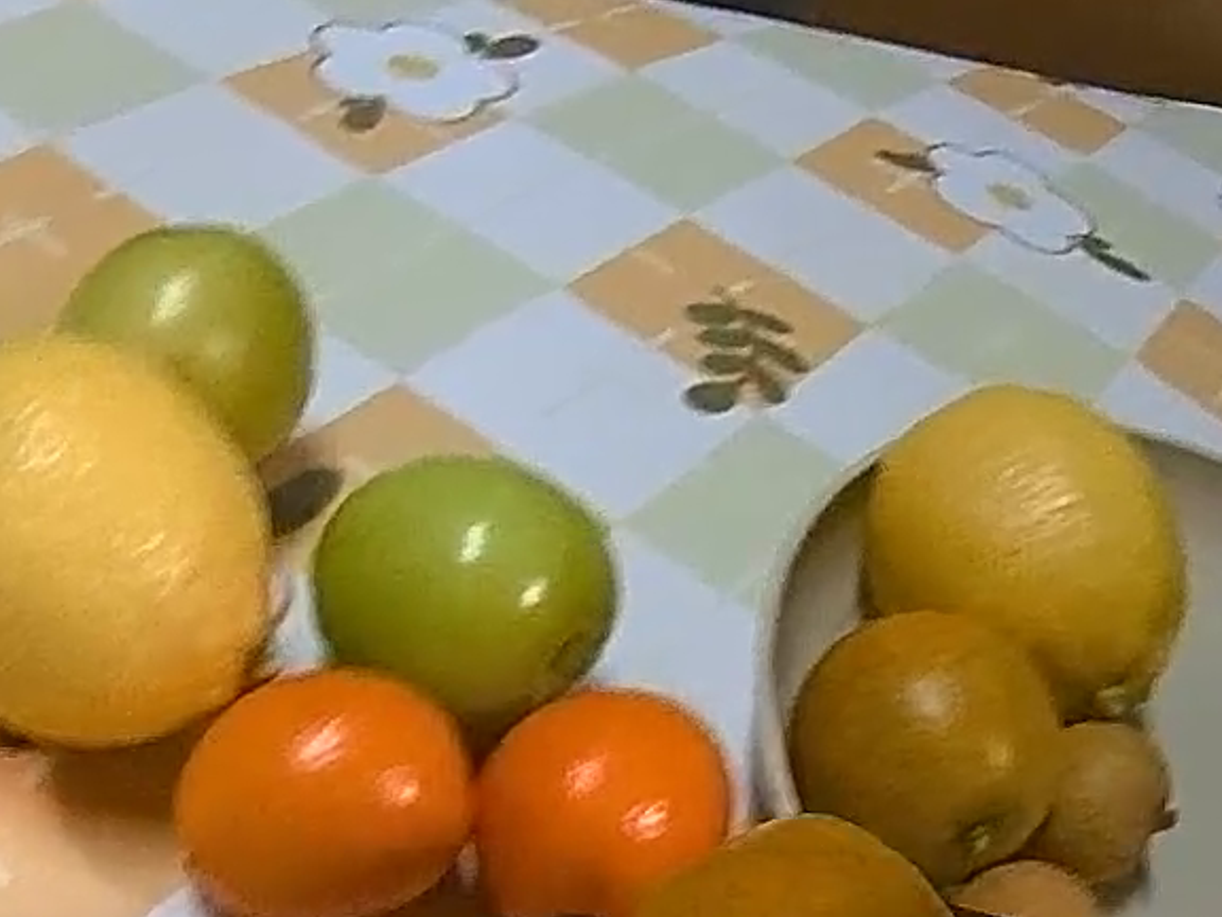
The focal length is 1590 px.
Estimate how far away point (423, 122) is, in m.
0.38
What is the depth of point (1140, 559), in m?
0.27
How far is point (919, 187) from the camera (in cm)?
45.1
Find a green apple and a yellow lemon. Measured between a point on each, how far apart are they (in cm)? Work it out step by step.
Green apple: pixel (467, 578), depth ≈ 23.0 cm
Yellow lemon: pixel (66, 521), depth ≈ 19.8 cm
Gap across the image ≈ 5.1 cm
Depth gap = 23.0 - 19.8 = 3.2 cm
Distance = √(gap across the image² + depth gap²) = √(5.1² + 3.2²) = 6.0 cm
